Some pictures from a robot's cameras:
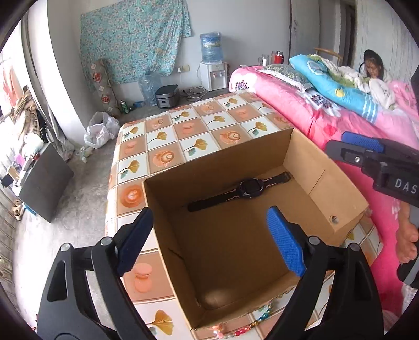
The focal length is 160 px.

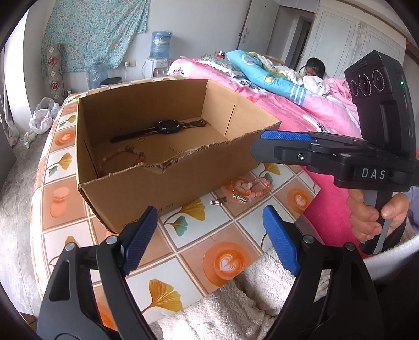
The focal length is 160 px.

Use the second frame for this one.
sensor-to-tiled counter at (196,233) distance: 8 inches
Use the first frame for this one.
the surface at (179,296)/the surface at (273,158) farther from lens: the surface at (273,158)
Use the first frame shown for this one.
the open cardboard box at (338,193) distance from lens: 9 inches
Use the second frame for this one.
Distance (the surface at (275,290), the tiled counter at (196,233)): 7 inches
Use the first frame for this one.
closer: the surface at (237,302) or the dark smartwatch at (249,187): the surface at (237,302)
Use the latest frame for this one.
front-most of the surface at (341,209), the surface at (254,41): the surface at (341,209)
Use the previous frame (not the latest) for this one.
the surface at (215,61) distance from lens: 64 inches
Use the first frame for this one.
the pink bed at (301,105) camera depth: 20 inches
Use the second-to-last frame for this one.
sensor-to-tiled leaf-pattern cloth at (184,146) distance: 18 inches
